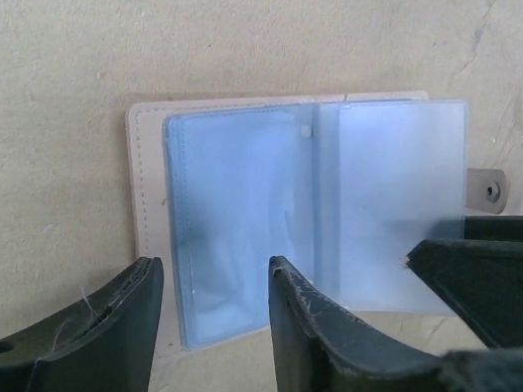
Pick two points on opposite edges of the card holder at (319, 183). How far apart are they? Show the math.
Real size ≈ 12.2 cm
Edges: (171, 232), (463, 206)
Apparent size = √((463 - 171)² + (232 - 206)²) = 293 px
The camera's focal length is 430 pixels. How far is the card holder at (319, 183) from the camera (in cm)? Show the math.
Depth = focal length × real size / apparent size = 430 × 12.2 / 293 = 17.9 cm
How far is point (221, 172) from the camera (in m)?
0.174
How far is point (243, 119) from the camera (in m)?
0.175
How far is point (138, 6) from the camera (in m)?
0.153
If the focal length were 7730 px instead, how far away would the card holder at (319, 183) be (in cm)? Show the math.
Depth = focal length × real size / apparent size = 7730 × 12.2 / 293 = 321.9 cm
